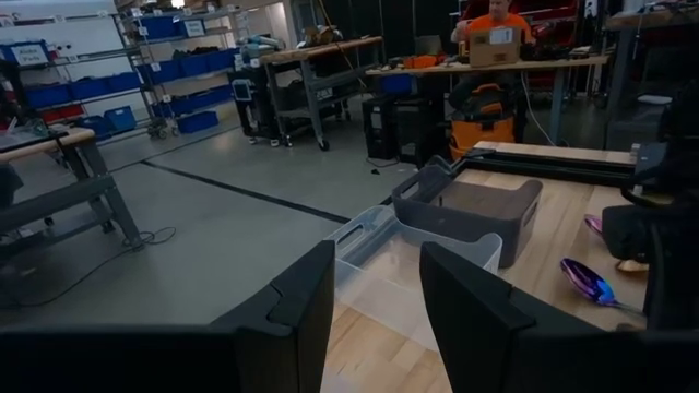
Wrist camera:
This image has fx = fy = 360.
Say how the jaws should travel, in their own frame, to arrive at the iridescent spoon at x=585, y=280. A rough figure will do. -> 264 mm right, 174 mm down and 260 mm forward
